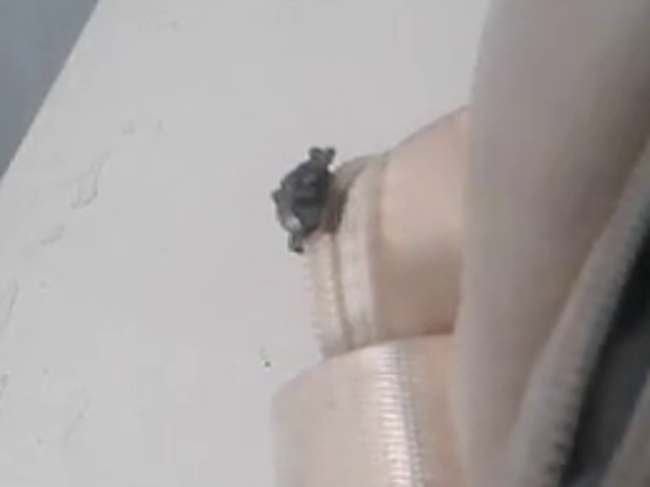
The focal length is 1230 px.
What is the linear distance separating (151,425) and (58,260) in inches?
3.43

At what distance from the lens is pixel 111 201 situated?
466 mm

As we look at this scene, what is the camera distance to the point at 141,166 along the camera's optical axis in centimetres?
46.8

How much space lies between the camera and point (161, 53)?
0.494 m

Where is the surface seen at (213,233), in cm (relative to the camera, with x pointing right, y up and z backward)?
(-3.8, 0.3, -43.4)

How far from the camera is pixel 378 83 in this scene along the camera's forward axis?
43.3 centimetres

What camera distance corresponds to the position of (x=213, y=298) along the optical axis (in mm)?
420

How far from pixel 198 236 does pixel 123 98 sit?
0.083m

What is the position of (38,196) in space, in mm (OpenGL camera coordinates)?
(-107, 18, -487)

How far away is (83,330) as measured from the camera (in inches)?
17.31

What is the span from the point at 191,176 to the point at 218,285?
0.051 m

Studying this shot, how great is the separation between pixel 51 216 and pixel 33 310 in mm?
40

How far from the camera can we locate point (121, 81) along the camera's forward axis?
49.8 centimetres

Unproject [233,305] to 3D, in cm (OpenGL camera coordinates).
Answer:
(-3.0, -2.1, -41.4)

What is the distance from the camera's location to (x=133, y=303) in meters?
0.435

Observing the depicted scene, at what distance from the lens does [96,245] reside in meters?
0.458
